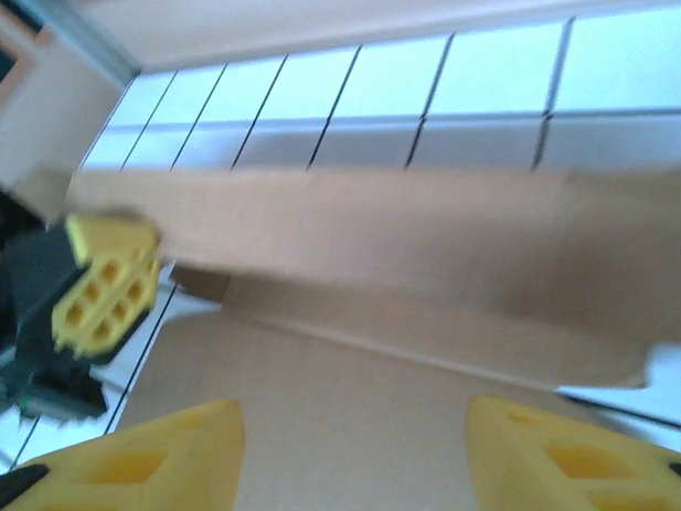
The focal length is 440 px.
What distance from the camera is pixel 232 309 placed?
1.238ft

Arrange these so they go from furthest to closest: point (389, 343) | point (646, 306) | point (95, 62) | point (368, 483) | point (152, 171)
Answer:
point (95, 62) → point (389, 343) → point (368, 483) → point (152, 171) → point (646, 306)

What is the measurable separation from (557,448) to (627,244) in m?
0.081

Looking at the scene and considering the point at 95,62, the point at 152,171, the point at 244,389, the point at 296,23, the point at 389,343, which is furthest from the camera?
the point at 95,62

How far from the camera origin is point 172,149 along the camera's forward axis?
53.2cm

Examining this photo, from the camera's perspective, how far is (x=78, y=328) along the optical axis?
0.196 meters

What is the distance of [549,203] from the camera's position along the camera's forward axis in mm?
134

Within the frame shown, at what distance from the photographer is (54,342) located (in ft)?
0.628

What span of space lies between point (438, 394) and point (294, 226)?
15.7cm

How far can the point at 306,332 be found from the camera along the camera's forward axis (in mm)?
334

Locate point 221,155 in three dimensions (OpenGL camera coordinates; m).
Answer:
(-0.132, 0.111, -0.483)

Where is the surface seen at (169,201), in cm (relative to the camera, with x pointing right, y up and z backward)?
(-8.7, 2.8, -22.3)

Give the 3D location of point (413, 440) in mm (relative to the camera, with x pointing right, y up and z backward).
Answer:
(45, -114, -266)

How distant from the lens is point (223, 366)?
35.5 centimetres

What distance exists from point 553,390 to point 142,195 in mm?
252

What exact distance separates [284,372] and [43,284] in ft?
0.594

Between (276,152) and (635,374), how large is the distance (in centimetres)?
35.2

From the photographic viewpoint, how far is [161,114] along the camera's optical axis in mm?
581

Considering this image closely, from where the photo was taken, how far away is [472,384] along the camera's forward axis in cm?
26.5

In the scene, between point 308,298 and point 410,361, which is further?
point 308,298

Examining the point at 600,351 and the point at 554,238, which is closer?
the point at 554,238

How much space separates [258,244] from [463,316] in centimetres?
15.9

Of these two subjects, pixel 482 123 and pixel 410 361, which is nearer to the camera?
pixel 410 361
